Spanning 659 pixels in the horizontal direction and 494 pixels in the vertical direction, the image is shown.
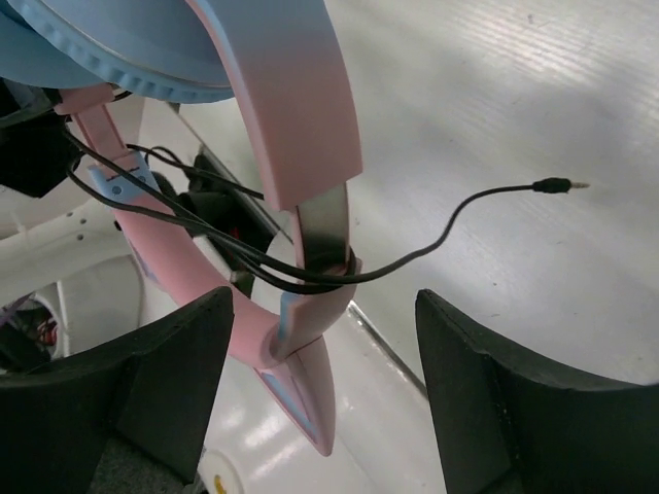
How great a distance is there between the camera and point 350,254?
119mm

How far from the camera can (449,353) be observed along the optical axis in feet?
0.339

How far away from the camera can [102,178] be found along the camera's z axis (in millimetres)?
211

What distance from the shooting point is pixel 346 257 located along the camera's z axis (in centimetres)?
11.6

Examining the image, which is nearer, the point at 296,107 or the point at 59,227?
the point at 296,107

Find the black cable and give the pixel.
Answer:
(412, 257)

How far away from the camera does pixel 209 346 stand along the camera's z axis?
12.3 centimetres

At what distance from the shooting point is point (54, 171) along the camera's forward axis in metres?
0.330

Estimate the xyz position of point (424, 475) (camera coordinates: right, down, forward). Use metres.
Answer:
(0.087, 0.235, 0.406)

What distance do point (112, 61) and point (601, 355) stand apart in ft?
1.087

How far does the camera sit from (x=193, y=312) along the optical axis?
0.112 meters

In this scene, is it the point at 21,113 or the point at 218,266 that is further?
the point at 218,266

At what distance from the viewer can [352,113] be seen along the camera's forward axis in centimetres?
9.5

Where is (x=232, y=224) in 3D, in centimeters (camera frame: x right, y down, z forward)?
(-14.6, -2.6, 55.3)

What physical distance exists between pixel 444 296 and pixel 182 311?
0.951 feet

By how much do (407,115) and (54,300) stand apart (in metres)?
0.697

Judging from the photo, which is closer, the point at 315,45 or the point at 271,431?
the point at 315,45

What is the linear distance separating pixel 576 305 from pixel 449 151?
0.154 meters
